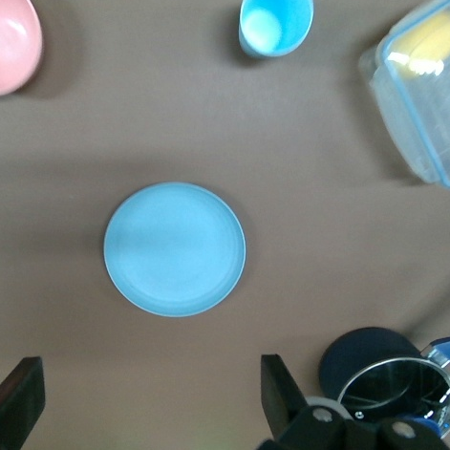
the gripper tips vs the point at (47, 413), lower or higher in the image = Higher.
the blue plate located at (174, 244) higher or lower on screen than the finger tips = Higher.
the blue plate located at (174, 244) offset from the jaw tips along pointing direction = 38 cm.
